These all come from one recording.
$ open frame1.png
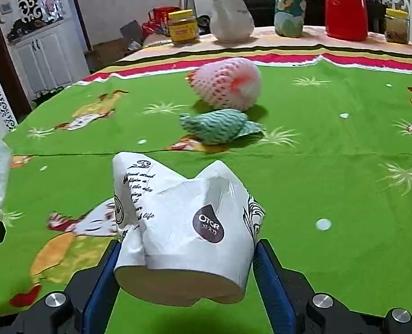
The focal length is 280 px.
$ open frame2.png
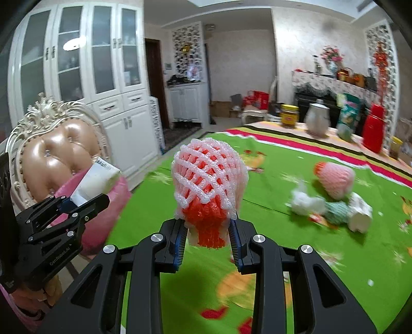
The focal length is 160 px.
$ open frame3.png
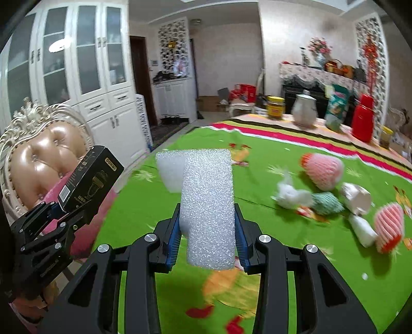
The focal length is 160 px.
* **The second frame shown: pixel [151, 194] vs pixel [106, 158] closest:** pixel [151, 194]
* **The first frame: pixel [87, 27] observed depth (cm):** 363.1
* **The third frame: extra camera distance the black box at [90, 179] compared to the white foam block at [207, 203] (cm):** 3.9
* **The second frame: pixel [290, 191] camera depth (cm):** 31.3
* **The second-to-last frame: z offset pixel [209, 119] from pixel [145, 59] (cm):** 193.7
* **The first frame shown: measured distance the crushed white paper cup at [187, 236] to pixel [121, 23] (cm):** 426.3
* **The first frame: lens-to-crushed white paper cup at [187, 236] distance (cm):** 9.6
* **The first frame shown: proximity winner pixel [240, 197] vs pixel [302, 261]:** pixel [240, 197]
